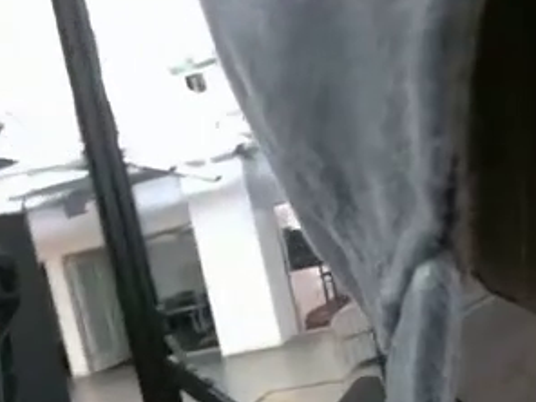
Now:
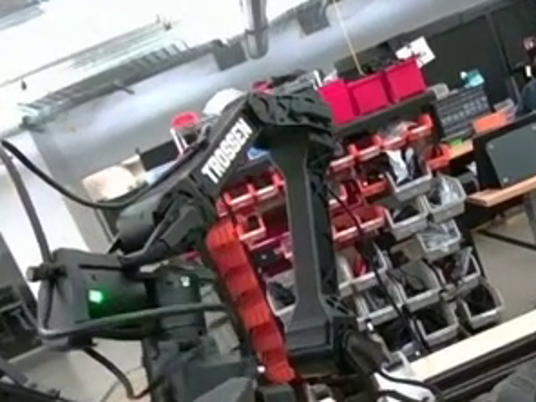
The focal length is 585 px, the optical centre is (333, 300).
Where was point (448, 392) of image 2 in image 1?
out of view
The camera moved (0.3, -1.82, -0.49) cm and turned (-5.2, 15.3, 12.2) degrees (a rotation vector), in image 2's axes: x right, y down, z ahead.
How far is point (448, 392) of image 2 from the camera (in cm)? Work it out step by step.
Match in image 1: out of view, so can't triangulate
Depth ≈ 68.5 cm
